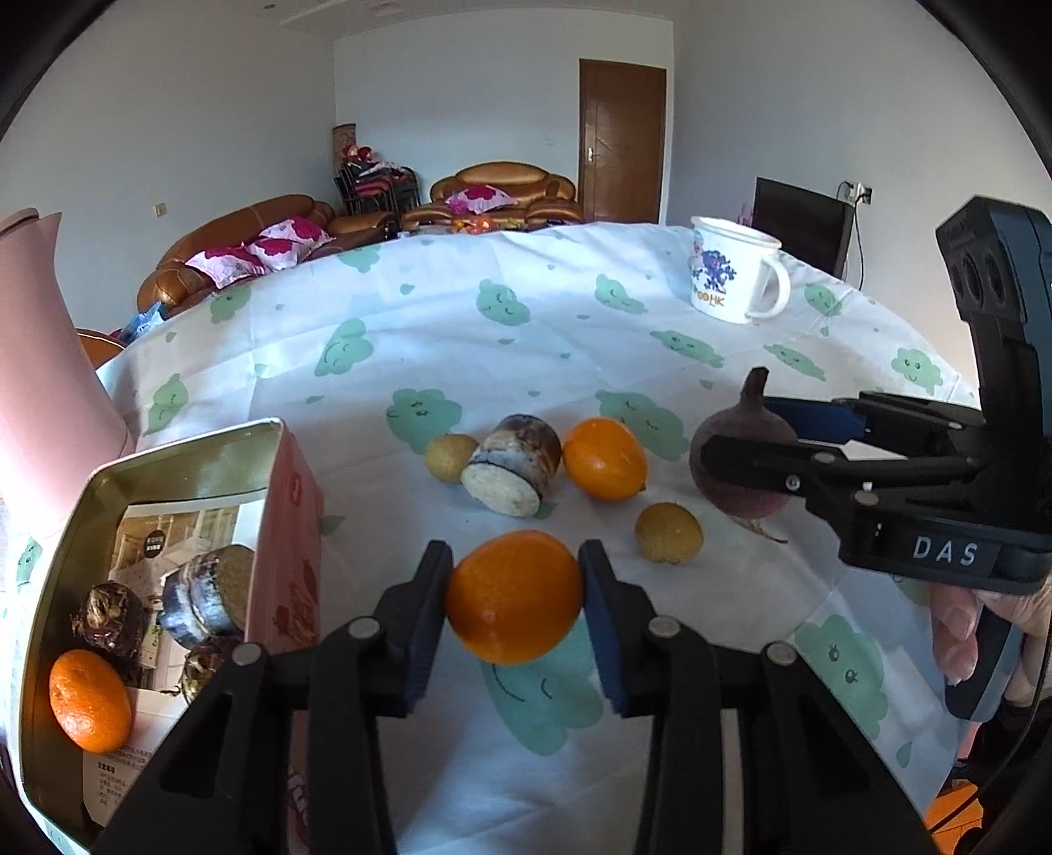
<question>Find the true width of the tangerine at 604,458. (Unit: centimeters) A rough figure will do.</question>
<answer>3</answer>
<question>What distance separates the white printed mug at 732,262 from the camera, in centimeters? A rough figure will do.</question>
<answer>31</answer>
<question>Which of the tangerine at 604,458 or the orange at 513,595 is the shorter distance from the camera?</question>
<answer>orange</answer>
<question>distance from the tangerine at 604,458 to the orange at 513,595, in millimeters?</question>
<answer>90</answer>
